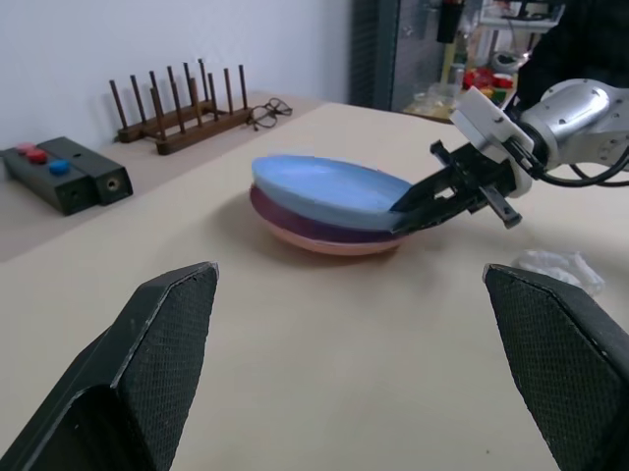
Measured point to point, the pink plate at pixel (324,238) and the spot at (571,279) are 22.0 cm apart.
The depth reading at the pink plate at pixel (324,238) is 34.5 cm.
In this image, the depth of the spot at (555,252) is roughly 36.2 cm.
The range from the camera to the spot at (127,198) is 48.4 cm.
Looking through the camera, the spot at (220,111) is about 73.8 cm away.
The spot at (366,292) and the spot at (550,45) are 119.1 cm apart.
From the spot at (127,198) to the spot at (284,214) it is 24.3 cm.
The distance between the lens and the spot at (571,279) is 33.8 cm.
